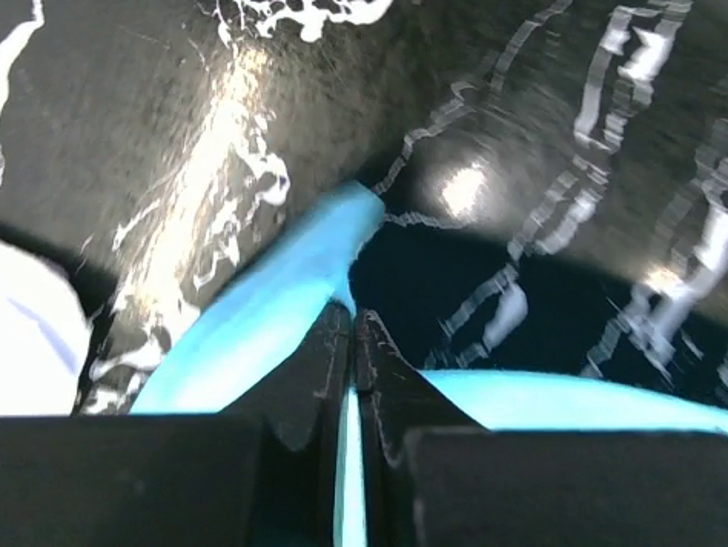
What is the distance between the camera and the point at x=569, y=26? (in cm) Roughly is fine. Just the number.

19

Work out how far the point at x=459, y=105 is from the camera's viewpoint. (in cm) Roughly is fine. Just the number.

20

What depth would a depth sensor at the camera report for the point at x=587, y=62? (in cm) Roughly is fine. Just the number.

19

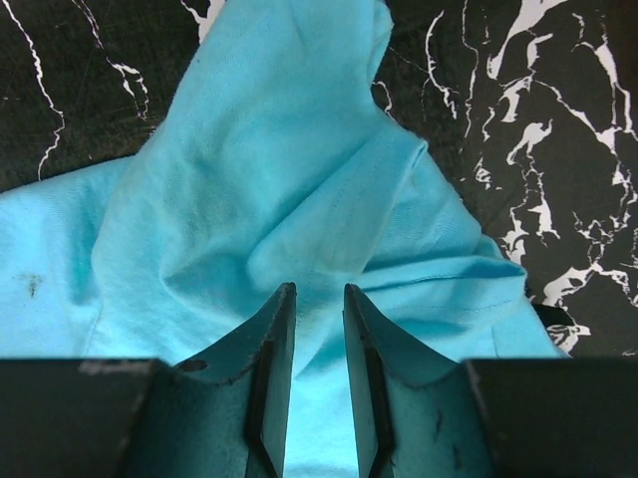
What is the distance between the camera and the point at x=54, y=265? (in cm) Roughly is fine. Just the number.

16

Work out how far the point at x=76, y=153 is from the camera's viewpoint. (in cm) Roughly is fine. Just the number.

16

What depth would a depth sensor at the camera report for the point at x=592, y=143? (in cm) Roughly is fine. Just the number.

17

